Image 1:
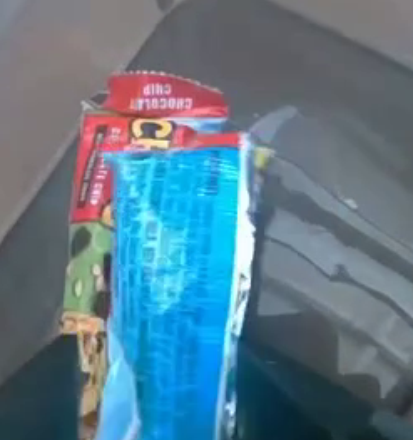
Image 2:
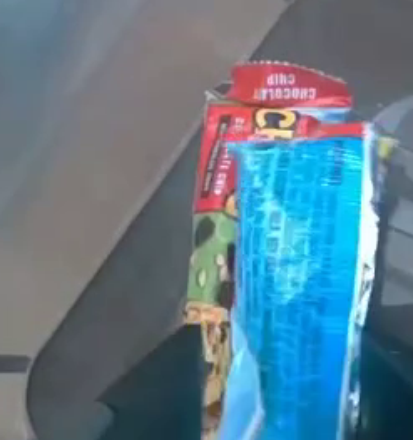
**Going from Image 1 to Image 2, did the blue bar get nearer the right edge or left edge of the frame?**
Right edge.

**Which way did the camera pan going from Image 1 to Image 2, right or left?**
Left.

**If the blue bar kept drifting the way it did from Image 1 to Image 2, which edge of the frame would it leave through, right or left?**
Right.

